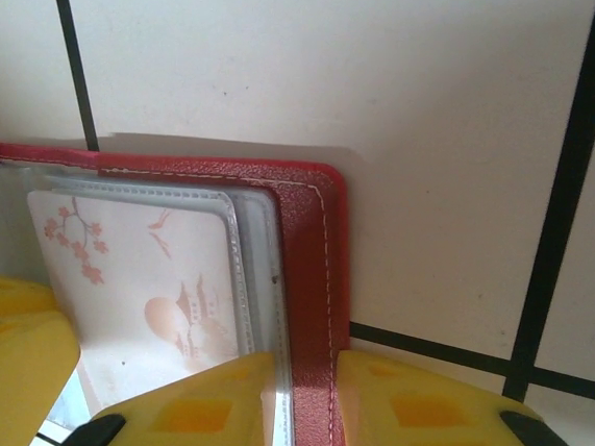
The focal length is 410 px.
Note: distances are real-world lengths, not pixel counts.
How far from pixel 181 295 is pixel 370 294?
4.2cm

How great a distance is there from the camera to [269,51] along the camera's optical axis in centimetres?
7.3

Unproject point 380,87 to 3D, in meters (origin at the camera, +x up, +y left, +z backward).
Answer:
(0.022, -0.014, -0.067)

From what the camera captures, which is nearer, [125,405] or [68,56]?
[125,405]

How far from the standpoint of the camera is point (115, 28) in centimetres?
8.5

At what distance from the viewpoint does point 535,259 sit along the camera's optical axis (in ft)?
0.222

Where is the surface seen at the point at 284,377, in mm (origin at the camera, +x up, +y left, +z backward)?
(-35, 3, -94)

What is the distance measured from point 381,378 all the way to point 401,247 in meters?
0.024

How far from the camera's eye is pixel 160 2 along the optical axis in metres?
0.078

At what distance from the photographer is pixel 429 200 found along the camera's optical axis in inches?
2.80

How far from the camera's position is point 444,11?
60 millimetres

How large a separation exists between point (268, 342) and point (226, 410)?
24 mm

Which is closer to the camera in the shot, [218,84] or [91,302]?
[218,84]

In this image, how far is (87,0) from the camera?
0.085m

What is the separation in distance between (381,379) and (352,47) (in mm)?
57

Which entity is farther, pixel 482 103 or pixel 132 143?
pixel 132 143

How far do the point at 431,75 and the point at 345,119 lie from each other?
1.6cm

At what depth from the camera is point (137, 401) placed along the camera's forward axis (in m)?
0.068

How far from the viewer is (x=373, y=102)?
69 mm

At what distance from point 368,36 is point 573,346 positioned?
0.063 meters

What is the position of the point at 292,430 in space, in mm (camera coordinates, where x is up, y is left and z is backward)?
(-51, 1, -101)
